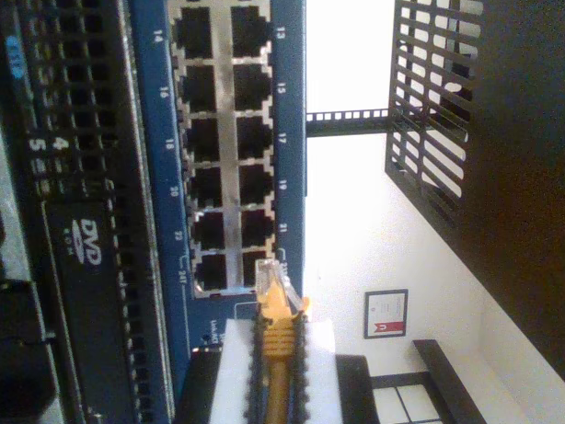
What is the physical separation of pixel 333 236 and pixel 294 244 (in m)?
3.005

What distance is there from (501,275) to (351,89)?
1429 millimetres

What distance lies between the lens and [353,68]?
1.713m

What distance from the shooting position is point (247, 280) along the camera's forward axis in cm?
17.5

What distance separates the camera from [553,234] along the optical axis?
0.986 ft

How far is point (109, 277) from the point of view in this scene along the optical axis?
6.14 inches

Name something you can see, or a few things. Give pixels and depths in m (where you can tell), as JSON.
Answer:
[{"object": "clear plug", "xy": [278, 281]}, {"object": "blue switch", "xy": [154, 202], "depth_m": 0.160}]

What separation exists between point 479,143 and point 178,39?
28.5cm

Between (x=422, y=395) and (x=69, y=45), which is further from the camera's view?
(x=422, y=395)

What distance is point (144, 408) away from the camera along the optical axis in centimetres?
17.7

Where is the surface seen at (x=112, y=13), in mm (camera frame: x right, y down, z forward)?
(-40, -46, 132)

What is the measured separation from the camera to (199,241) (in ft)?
0.552

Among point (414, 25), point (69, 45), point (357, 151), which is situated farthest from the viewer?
point (357, 151)

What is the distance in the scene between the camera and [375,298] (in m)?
3.358

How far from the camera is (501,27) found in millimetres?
342

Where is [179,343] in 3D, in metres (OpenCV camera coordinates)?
(-0.033, 0.042, 0.179)

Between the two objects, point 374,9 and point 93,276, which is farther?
point 374,9

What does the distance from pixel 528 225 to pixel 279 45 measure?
0.765 ft
